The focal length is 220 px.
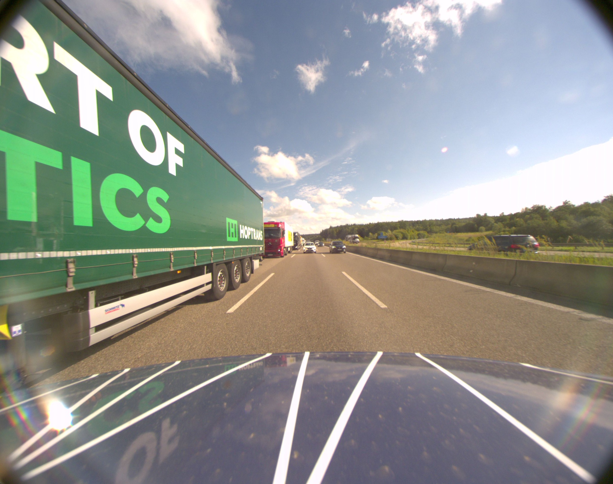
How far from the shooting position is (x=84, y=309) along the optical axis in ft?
9.21

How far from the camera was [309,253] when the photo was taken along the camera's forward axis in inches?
1223

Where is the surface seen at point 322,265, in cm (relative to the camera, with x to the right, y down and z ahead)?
(105, 146, 1525)

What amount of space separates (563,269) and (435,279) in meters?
3.71

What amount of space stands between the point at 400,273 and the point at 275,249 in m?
13.8

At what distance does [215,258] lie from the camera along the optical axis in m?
5.47

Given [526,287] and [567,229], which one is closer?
[526,287]

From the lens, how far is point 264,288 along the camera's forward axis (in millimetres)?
7911

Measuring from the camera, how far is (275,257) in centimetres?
2458

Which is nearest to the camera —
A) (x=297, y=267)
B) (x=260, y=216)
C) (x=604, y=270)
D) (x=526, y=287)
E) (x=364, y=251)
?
(x=604, y=270)

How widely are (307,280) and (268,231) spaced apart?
15.6 meters

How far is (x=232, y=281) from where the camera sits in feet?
22.4

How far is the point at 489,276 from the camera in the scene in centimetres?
791

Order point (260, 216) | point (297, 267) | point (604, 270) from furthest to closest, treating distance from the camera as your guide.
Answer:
point (297, 267), point (260, 216), point (604, 270)

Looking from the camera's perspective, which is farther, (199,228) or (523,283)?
(523,283)

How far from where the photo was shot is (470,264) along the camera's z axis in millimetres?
8897

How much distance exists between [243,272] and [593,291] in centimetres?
960

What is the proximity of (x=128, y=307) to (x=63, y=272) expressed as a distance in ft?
4.83

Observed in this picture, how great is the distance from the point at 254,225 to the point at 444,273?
9159 millimetres

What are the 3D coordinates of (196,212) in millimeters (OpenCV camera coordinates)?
(-2409, -685, 4676)

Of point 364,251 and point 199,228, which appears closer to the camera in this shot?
point 199,228

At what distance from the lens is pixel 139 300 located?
12.2 feet

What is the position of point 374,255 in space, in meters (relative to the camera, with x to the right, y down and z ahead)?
(6.67, 1.08, 21.46)
